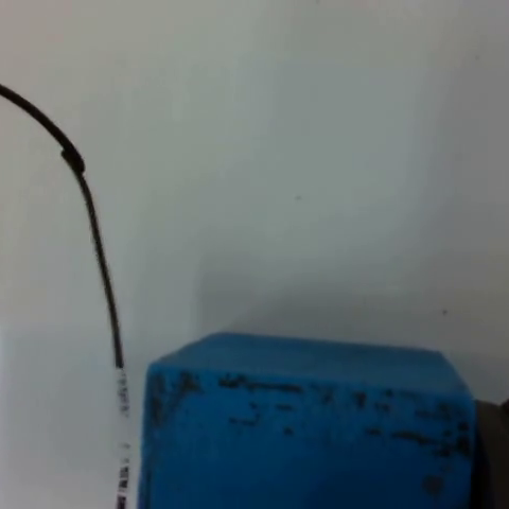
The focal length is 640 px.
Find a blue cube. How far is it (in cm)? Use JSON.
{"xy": [303, 425], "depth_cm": 9.6}
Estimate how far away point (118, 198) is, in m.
0.16
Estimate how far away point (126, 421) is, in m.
0.15
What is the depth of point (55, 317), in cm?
15.8
